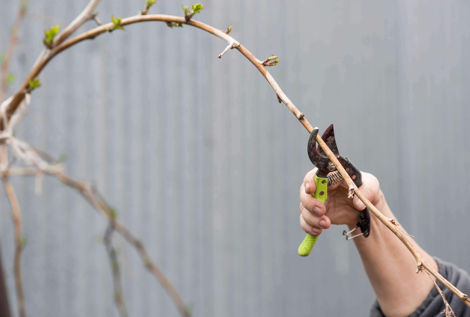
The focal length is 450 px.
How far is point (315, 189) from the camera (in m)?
0.687
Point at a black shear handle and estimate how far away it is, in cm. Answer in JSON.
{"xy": [358, 183], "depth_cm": 70.3}
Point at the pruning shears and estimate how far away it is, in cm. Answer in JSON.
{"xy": [329, 180], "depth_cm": 66.8}
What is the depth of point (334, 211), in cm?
83.8
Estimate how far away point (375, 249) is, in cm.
86.5
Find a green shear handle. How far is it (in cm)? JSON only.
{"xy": [321, 198], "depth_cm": 70.2}
